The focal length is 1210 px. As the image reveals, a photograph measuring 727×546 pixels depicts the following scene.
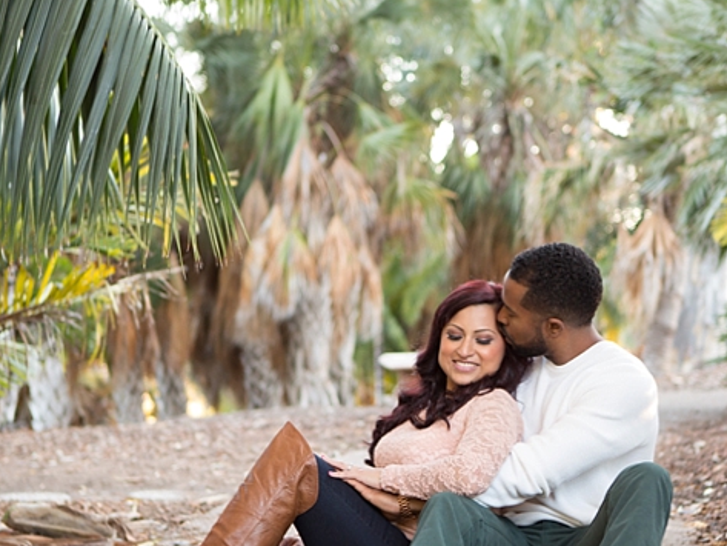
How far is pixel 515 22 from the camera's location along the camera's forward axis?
690 inches

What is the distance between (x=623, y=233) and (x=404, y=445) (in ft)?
40.2

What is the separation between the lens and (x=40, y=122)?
12.4 ft

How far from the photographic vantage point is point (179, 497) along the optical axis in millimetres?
7723

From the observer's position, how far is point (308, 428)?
11.3m

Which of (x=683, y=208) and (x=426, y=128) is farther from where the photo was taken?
(x=426, y=128)

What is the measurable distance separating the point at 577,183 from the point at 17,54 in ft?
41.1

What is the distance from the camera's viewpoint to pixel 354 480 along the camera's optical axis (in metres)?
3.46

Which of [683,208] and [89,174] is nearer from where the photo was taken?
[89,174]

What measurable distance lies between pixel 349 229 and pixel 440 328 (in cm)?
1109

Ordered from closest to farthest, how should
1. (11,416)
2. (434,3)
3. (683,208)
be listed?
(683,208) < (11,416) < (434,3)

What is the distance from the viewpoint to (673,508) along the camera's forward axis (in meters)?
6.44

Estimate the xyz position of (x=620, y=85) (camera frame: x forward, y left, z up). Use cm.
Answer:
(987, -212, 155)

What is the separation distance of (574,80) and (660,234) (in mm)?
2638

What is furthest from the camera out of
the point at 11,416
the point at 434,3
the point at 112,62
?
the point at 434,3

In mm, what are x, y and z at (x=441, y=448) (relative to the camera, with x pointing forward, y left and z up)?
(3464, -226, -505)

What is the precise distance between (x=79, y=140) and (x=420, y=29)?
13.1m

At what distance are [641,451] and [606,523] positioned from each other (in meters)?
0.33

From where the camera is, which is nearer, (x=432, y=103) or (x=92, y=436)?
(x=92, y=436)

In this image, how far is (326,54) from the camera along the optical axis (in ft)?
51.6

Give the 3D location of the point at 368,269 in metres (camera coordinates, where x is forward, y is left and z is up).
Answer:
(14.65, -0.06, 0.04)

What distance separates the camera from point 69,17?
380 cm

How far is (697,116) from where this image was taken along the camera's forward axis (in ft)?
33.8
